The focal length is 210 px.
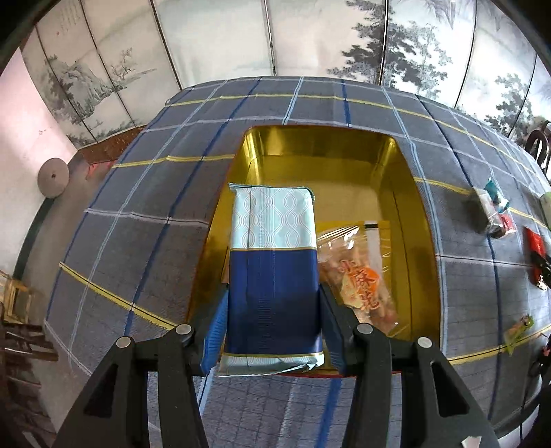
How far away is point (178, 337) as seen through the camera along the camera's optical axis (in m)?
0.068

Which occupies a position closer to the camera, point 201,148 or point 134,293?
point 134,293

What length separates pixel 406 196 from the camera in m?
0.182

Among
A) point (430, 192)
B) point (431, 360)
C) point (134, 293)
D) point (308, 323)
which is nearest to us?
point (431, 360)

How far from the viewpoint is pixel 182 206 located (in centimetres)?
23.9

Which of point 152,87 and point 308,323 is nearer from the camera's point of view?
point 308,323

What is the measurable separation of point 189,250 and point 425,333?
0.750 feet

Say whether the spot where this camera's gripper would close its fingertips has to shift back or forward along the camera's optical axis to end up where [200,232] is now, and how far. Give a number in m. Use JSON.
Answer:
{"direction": "forward", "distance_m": 0.086}

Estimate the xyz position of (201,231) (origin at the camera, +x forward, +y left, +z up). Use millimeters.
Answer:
(217, 77, 3)

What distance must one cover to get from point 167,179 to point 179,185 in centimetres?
3.1

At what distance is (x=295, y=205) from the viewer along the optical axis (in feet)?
0.421

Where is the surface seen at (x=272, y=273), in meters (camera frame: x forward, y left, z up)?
(0.109, 0.001, -0.020)

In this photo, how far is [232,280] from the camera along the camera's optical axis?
10.9cm

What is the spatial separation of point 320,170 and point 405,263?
143 mm

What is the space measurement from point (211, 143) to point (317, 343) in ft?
1.011

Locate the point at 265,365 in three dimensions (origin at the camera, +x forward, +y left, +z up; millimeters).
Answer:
(89, 4, -64)

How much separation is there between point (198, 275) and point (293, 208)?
0.259 feet

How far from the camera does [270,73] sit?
0.804 metres

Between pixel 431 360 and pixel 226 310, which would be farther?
pixel 226 310

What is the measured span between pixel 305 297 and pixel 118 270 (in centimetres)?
22.7

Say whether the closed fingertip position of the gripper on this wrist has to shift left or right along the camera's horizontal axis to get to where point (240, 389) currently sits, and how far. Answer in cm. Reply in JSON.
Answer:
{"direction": "left", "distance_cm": 2.7}

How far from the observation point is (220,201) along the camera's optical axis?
174 millimetres

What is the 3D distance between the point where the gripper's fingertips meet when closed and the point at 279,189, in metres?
0.064

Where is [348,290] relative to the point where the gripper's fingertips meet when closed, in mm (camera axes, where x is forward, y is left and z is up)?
(2, -50, -3)

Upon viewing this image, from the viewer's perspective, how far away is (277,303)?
102 millimetres

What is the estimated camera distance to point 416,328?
13.4 cm

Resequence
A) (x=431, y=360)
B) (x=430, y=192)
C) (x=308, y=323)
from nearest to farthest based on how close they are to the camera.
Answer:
(x=431, y=360)
(x=308, y=323)
(x=430, y=192)
